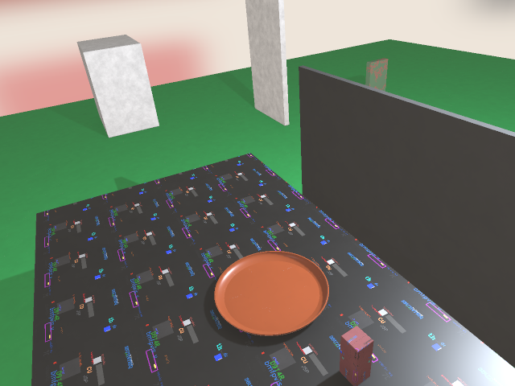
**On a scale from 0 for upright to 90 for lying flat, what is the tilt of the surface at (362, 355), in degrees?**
0

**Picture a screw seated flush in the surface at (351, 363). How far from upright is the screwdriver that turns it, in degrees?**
90

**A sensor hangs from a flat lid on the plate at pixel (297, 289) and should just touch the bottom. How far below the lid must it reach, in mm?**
15

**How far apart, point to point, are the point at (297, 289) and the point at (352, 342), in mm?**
243

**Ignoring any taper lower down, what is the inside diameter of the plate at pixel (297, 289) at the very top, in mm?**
244

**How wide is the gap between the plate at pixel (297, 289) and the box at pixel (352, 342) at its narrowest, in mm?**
100

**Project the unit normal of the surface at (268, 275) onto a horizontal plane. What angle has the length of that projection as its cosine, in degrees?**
90

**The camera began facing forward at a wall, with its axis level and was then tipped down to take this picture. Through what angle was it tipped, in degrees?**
31

